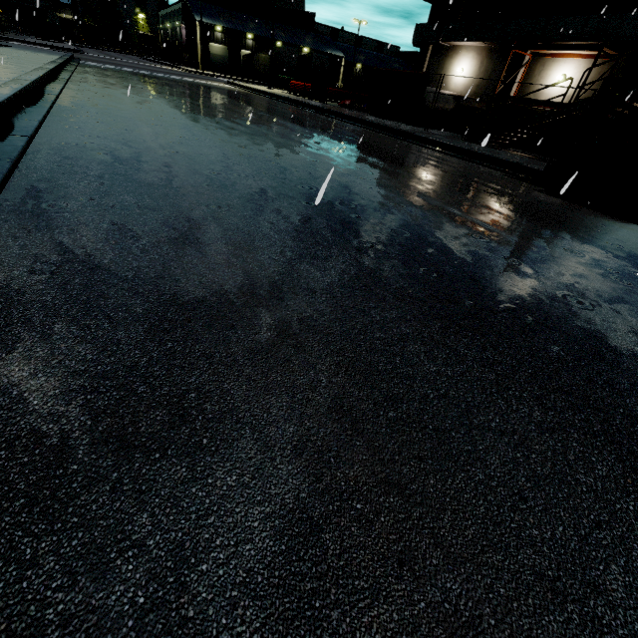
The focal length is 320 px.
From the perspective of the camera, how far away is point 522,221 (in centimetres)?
494

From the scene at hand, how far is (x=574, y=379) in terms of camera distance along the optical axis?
1972mm

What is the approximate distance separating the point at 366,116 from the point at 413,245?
1707 cm

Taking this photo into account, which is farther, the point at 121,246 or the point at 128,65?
the point at 128,65

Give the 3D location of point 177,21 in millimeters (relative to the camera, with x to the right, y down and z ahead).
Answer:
(-22966, -48448, 51938)

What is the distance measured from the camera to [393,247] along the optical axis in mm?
3258

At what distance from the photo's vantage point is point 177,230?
2.80 meters

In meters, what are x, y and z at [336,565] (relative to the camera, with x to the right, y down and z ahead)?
(0.06, 0.78, 1.01)

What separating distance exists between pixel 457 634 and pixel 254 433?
2.96ft

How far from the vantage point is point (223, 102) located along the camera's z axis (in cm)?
1370

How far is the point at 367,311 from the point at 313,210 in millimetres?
2055

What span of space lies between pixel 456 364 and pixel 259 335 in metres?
1.18

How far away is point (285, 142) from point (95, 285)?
22.8 feet

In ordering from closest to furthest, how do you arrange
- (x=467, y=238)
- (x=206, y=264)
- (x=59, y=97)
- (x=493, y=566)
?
(x=493, y=566), (x=206, y=264), (x=467, y=238), (x=59, y=97)

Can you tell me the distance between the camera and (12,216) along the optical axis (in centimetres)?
254

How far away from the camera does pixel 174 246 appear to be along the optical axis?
2559 mm

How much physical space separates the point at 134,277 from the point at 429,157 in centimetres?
976

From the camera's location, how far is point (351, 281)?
100 inches

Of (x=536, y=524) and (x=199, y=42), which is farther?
(x=199, y=42)

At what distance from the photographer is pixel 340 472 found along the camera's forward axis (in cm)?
126

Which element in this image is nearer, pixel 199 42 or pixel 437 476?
pixel 437 476

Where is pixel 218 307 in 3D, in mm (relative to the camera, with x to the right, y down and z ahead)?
(-629, -72, 2002)

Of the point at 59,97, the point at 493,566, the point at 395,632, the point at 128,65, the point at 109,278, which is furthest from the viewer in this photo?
the point at 128,65
